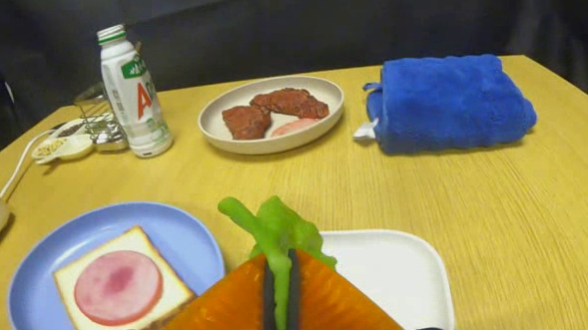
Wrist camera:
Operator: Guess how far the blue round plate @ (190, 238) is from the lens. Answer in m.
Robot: Around 0.250 meters.
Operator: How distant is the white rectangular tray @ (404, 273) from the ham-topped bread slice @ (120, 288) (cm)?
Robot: Around 18.8 centimeters.
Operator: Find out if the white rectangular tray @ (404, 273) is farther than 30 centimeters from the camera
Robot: No.
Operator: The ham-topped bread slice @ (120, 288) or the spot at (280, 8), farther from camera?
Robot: The spot at (280, 8).
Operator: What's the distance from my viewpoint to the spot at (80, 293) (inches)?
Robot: Around 7.1 inches.
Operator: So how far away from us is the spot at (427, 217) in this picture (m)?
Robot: Around 0.252 meters.
